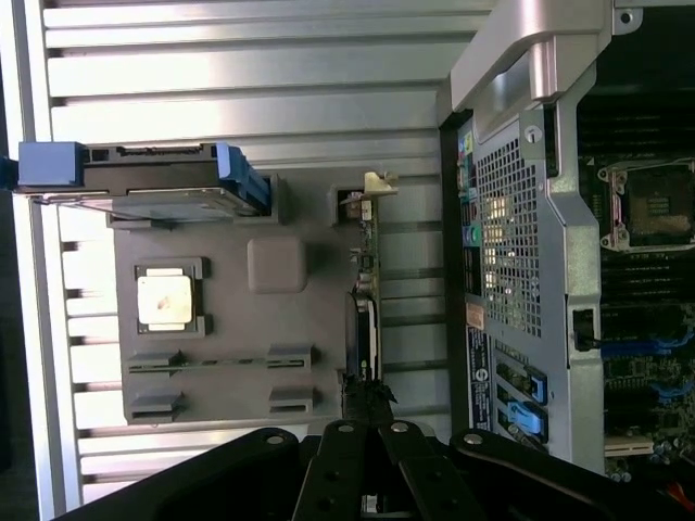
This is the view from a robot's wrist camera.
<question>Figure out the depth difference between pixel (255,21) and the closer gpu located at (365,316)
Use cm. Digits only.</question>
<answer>7.0</answer>
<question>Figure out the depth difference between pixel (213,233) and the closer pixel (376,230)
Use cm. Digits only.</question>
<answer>6.6</answer>
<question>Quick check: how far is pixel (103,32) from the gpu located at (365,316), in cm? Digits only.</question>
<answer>32.1</answer>
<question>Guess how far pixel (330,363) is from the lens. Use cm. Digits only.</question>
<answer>36.0</answer>
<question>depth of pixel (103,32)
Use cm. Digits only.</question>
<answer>35.2</answer>
